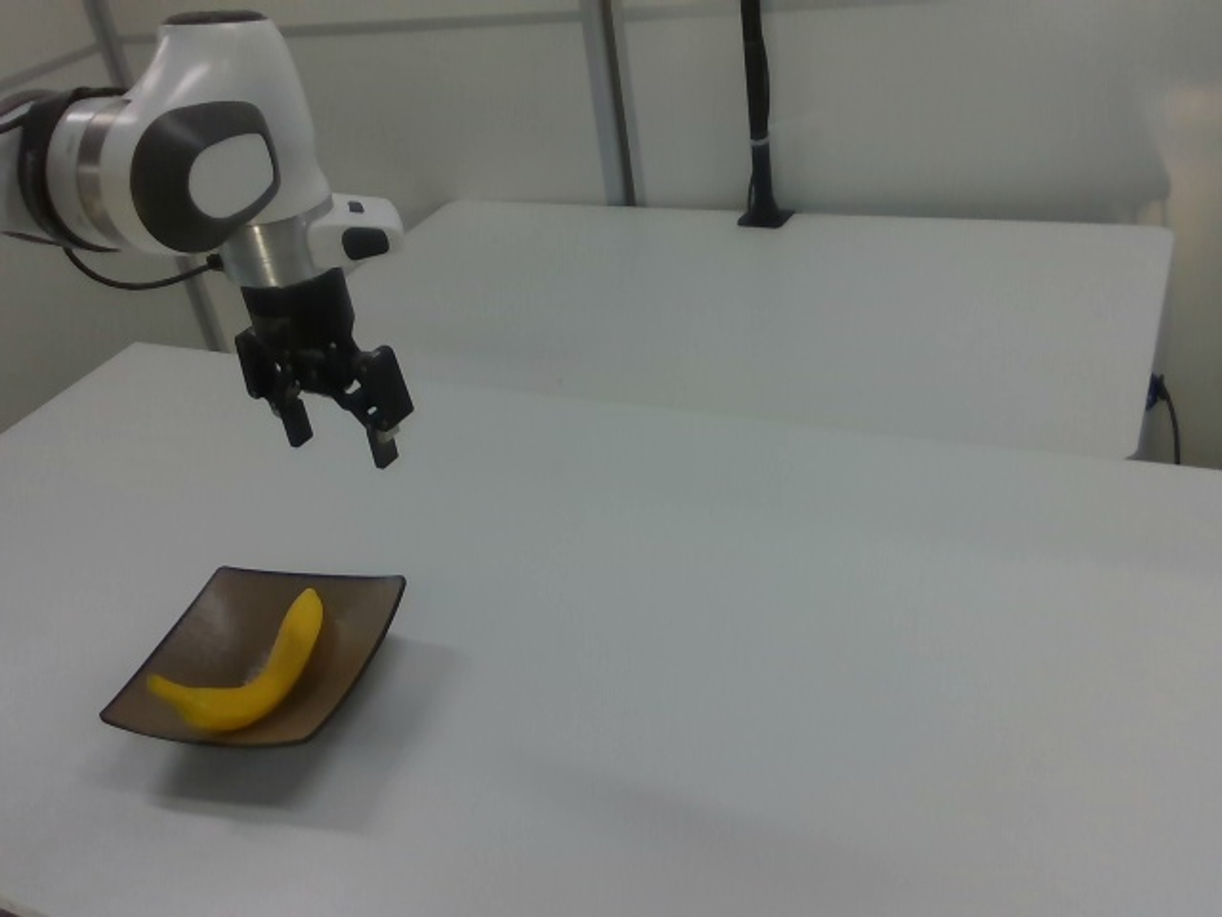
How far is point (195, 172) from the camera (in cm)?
70.3
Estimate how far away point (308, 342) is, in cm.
85.9
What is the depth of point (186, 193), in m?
0.702
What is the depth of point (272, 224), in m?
0.800
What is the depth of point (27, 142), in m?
0.724
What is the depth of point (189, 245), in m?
0.727
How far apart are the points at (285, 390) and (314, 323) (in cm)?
9.0
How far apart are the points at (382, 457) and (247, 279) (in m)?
0.177
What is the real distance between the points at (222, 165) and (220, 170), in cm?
0.4
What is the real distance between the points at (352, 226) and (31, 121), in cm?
21.0
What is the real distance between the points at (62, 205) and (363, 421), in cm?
26.6
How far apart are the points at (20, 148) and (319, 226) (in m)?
0.191
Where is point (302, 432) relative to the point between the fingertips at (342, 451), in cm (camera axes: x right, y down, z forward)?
-3.7, -1.6, 1.6
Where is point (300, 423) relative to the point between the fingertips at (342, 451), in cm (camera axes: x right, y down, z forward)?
-3.8, -2.4, 1.2
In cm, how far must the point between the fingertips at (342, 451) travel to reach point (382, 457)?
5.2
